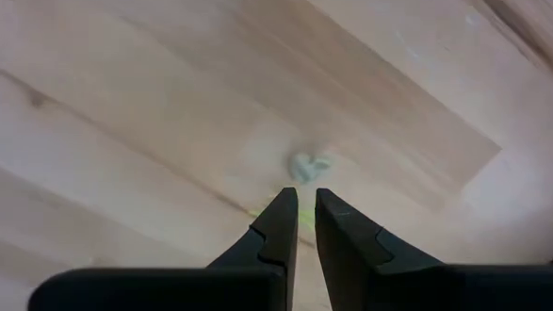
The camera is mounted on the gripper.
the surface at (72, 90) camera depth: 5 inches
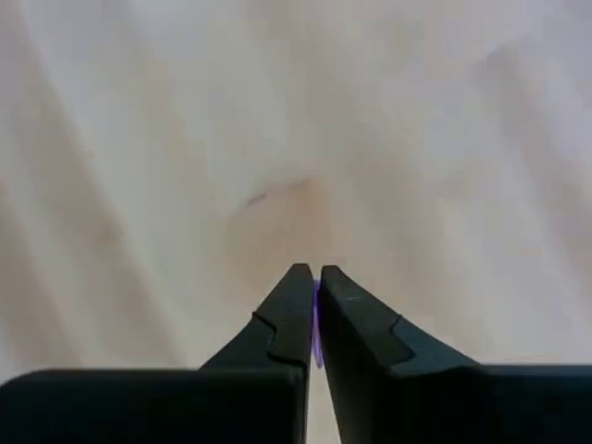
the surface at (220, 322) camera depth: 7 inches
